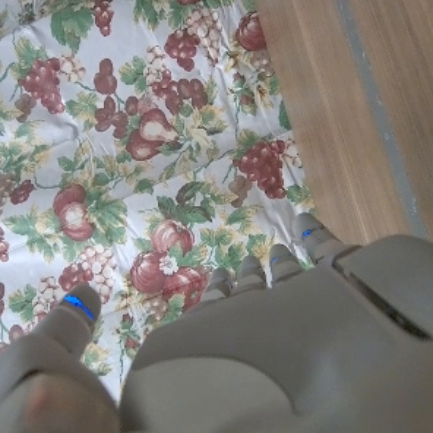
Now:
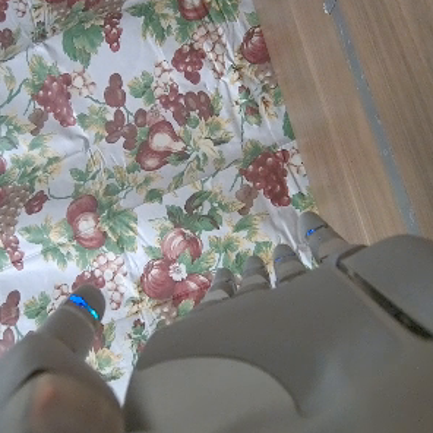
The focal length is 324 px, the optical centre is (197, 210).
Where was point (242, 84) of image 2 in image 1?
[237, 71]
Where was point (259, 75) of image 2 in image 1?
[255, 63]
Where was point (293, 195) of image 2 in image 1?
[288, 187]
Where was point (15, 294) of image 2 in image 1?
out of view
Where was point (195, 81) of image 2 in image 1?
[188, 68]
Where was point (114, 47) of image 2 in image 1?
[105, 31]
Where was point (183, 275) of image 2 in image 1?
[174, 269]
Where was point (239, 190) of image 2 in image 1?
[232, 182]
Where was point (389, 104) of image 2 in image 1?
[392, 83]
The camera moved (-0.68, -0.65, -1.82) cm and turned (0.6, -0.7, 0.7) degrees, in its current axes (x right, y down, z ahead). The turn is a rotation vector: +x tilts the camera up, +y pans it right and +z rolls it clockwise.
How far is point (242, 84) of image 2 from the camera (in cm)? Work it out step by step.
Match in image 1: (237, 71)
Lens distortion: small, but non-square pixels can throw off triangulation
Estimated depth ≈ 55.1 cm
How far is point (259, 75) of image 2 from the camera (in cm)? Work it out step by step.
Match in image 1: (255, 63)
Lens distortion: small, but non-square pixels can throw off triangulation
Estimated depth ≈ 54.7 cm
